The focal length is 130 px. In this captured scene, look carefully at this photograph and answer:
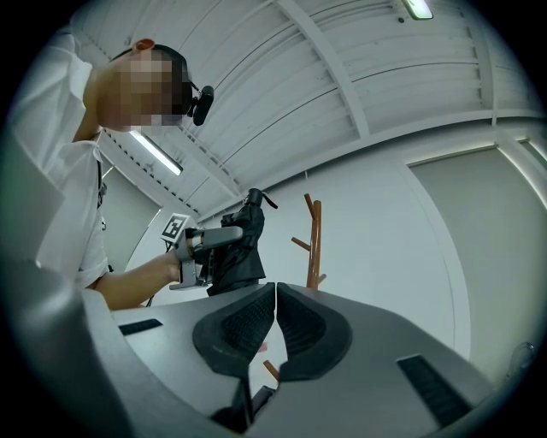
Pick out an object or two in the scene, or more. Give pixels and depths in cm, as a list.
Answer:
- coat stand [315,240]: 40.3 cm
- umbrella [238,247]: 22.3 cm

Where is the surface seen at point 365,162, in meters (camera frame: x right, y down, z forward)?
(0.888, -0.549, 1.063)

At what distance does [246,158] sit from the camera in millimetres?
1690

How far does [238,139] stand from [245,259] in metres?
1.718

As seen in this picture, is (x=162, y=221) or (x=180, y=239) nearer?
(x=180, y=239)

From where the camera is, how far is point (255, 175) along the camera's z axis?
189.8cm

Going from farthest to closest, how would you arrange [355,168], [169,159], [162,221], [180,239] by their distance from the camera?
[162,221], [169,159], [355,168], [180,239]

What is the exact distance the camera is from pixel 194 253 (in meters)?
0.222

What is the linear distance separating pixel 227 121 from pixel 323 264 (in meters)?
1.795

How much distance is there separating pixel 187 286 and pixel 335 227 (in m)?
0.947

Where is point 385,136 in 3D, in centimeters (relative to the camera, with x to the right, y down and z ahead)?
(105.1, -78.7, 88.5)

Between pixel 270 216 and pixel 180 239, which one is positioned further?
pixel 270 216

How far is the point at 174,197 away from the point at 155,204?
0.537m

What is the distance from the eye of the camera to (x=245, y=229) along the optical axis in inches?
9.44

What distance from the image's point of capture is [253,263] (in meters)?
0.213

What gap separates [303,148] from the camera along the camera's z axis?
141.0cm

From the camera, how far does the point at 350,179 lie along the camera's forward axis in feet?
3.515

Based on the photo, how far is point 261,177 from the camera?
1.898 m
